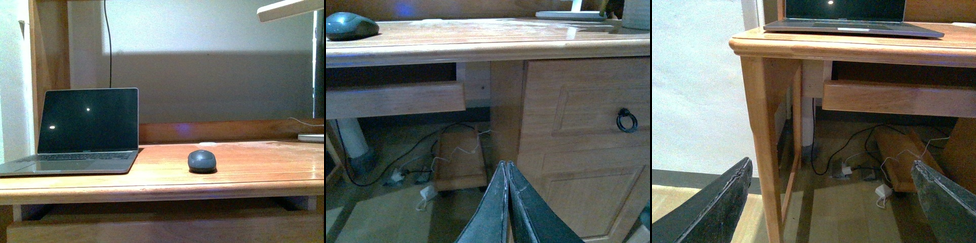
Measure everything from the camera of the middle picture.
side offset from the jaws to the mouse seen at <351, 27> (centimetres): 23.0 to the left
wrist frame vert delta from the gripper axis to the mouse seen at <351, 27> (centimetres): 4.4 up
the mouse seen at <351, 27> forward separation from fingertips along the gripper's axis (centimetres): 28.1
